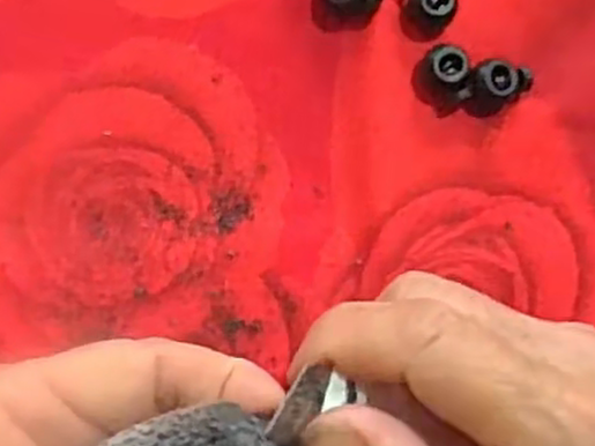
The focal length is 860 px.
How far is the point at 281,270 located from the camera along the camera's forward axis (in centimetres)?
27.8

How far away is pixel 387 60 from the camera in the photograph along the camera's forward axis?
0.942ft

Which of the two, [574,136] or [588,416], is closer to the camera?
[588,416]

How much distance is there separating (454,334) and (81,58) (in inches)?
6.34

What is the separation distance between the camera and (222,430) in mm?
178

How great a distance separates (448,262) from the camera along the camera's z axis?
0.283m

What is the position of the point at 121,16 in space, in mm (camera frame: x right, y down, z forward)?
(-57, -66, 281)

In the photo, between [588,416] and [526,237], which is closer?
[588,416]

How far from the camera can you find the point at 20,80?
27.5 centimetres

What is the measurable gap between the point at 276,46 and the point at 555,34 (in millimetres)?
94

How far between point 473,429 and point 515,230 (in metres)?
0.120

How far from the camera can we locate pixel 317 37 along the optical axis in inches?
11.34

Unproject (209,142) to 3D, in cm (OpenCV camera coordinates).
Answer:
(-2.9, -2.6, 28.3)

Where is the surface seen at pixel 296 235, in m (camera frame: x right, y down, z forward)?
(-0.001, 0.004, 0.281)

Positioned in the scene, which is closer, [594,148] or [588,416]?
[588,416]

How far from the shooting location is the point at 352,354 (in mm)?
188

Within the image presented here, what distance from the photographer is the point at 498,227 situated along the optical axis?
0.286m

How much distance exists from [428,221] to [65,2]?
13.6 centimetres

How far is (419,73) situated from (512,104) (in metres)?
0.033

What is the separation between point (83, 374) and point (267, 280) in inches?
3.69

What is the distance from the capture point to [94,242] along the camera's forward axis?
0.275m
